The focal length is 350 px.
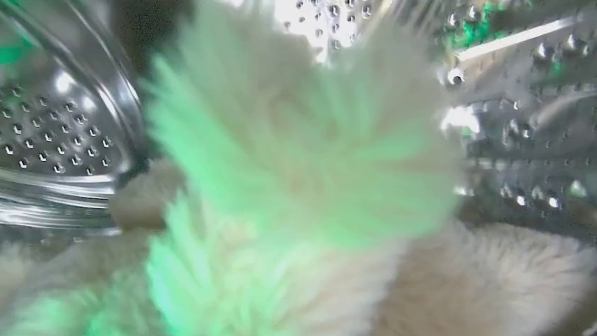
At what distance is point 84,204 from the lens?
1.044ft

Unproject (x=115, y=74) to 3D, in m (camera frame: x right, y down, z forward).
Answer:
(-0.162, -0.083, 0.293)

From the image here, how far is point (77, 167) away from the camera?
0.317 metres

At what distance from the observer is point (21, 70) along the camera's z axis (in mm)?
262

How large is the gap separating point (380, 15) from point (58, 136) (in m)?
0.319

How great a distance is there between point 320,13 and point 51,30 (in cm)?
23.1

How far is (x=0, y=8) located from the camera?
0.235 metres

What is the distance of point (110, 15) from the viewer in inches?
10.45

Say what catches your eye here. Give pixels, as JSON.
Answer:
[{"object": "plush toy", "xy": [294, 211]}]

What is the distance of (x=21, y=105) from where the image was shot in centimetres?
27.4

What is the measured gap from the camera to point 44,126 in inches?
11.41

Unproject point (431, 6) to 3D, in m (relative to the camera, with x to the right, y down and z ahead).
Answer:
(0.118, -0.145, 0.321)

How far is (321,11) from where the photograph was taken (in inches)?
12.78
